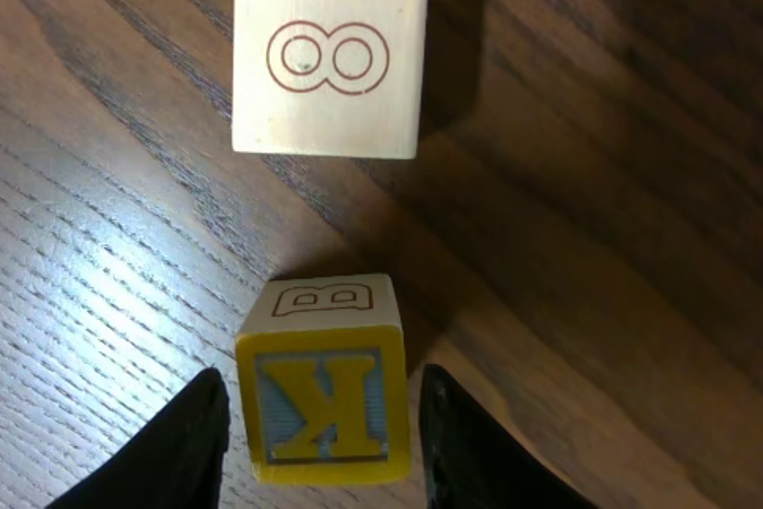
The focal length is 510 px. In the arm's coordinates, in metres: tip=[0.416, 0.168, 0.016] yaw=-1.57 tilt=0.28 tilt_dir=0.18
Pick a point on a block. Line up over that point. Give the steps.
Block: at (330, 11)
Spot straight below the gripper: (312, 411)
Error right in the picture ≈ 0.002 m
Error up in the picture ≈ 0.069 m
Picture right, in the arm's axes = (cos(yaw), sin(yaw)) = (cos(-1.57), sin(-1.57)) = (0.001, -1.000)
Picture up, in the arm's axes = (-sin(yaw), cos(yaw)) = (1.000, 0.001)
Move = error right × picture right + error up × picture up = 0.002 × (0.001, -1.000) + 0.069 × (1.000, 0.001) = (0.069, -0.002) m
Goal = tip + move = (0.416, 0.168) + (0.069, -0.002) = (0.485, 0.166) m
Length of the move = √(0.069² + (-0.002)²) = 0.069 m
Lined up before moving (within 0.02 m)? 0.069 ≥ 0.02, so no
